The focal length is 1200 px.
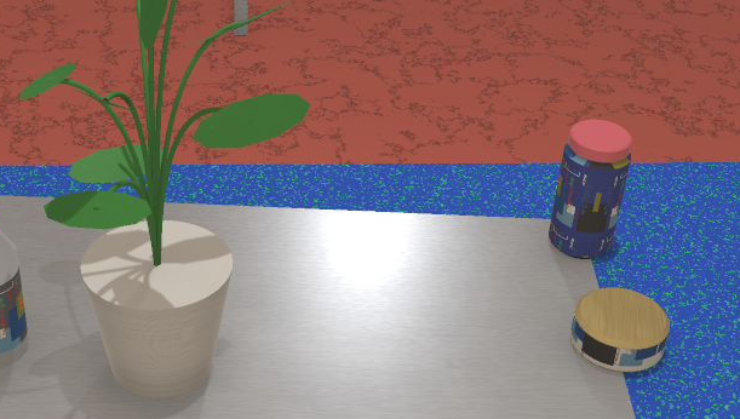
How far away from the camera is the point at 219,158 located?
296.3 centimetres

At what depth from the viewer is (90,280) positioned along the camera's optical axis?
0.943 m

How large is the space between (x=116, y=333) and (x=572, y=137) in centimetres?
46.4

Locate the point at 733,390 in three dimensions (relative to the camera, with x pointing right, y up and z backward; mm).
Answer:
(319, -159, -1046)

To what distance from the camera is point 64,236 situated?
3.834ft

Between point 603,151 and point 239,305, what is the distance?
0.366 metres

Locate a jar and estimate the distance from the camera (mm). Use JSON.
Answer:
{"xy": [590, 189], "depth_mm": 1140}

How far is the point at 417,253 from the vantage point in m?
1.182

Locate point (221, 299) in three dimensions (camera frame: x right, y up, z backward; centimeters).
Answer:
(-11.9, -7.2, -96.1)

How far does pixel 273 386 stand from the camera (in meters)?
1.012

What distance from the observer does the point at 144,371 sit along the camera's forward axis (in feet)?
3.182

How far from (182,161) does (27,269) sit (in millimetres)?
1829

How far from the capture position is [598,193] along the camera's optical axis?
114.1cm

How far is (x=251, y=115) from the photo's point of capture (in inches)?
31.65

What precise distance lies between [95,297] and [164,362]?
0.255 ft

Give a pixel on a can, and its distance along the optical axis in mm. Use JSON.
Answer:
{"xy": [619, 329], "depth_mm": 1048}
